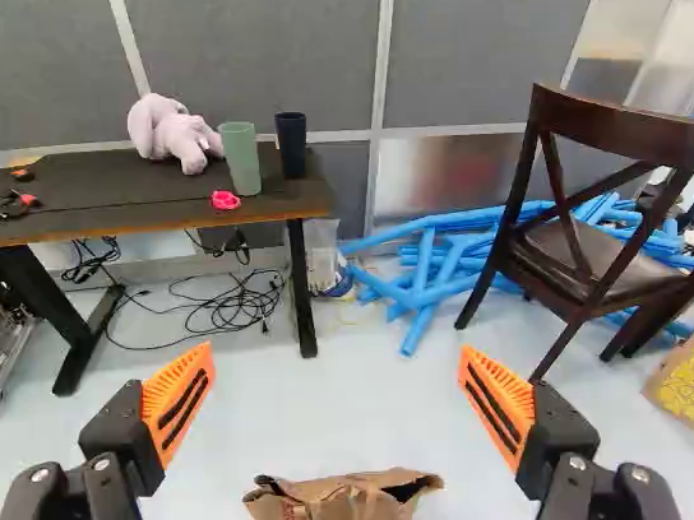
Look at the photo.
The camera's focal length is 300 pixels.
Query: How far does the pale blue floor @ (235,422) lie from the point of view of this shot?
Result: 94.7 cm.
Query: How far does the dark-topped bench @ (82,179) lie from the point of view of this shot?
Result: 91.7 cm.
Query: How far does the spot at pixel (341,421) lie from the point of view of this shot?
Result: 96.6 cm.
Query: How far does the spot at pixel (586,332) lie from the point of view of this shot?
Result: 132.8 cm.
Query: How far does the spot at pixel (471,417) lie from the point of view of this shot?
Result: 99.6 cm.
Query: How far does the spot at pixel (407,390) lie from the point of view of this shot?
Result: 106.9 cm.
